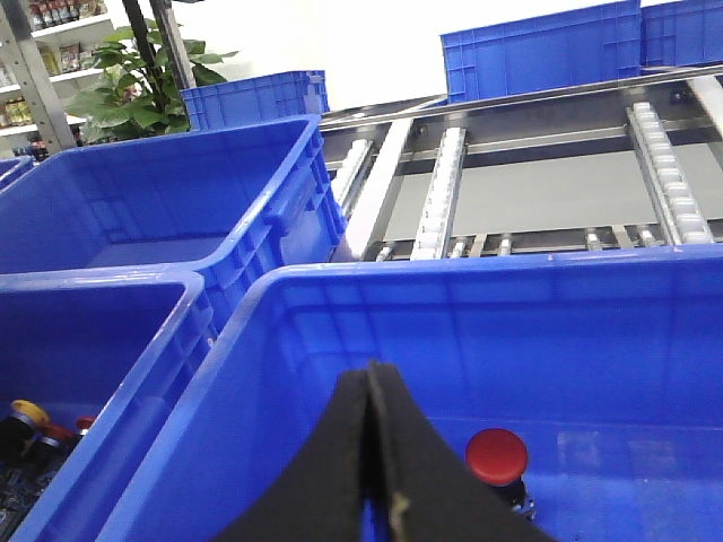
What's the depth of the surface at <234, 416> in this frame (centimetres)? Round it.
36 centimetres
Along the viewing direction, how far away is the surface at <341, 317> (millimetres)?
429 millimetres
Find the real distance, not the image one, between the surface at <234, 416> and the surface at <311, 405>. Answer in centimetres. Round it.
12 centimetres
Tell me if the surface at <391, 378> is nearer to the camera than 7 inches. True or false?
True
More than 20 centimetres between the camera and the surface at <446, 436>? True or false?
True
